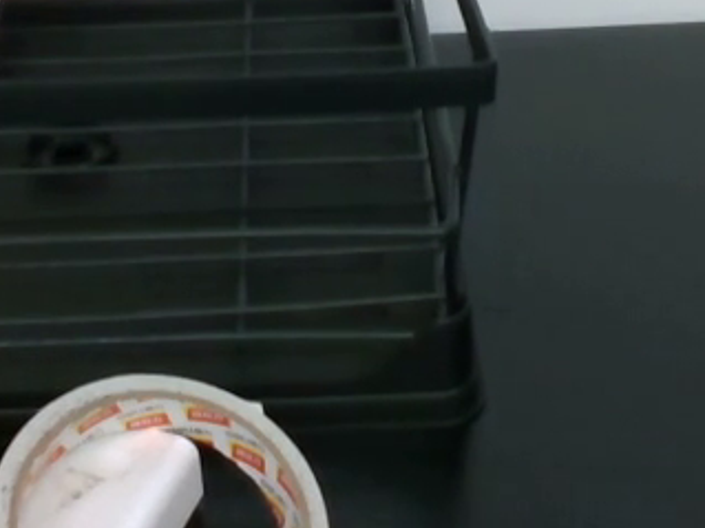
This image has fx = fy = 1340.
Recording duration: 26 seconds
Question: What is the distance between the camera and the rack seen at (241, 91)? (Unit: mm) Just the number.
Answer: 357

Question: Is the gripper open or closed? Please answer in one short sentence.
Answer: The state of the gripper cannot be determined from this photo.

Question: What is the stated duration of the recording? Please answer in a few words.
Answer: 26 seconds

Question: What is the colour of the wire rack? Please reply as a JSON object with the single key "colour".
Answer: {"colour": "black"}

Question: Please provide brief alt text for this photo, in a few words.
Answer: Roll of tape beside a dark wire rack

